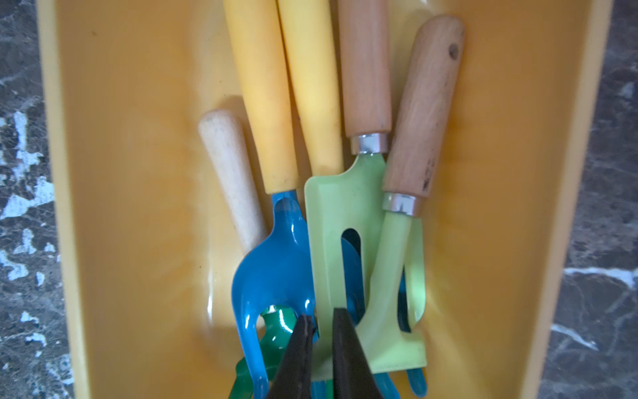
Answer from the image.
- the spot at (244, 138) depth from viewpoint (cm): 12.3
- the spot at (571, 303)/the spot at (365, 212) farther from lens: spot at (571, 303)
- the spot at (276, 135) z-depth (cm): 10.7
- the spot at (311, 25) / the spot at (244, 138) distance (cm): 6.0
- the spot at (173, 126) observed depth (cm): 11.2
- the spot at (311, 25) depth (cm): 10.1
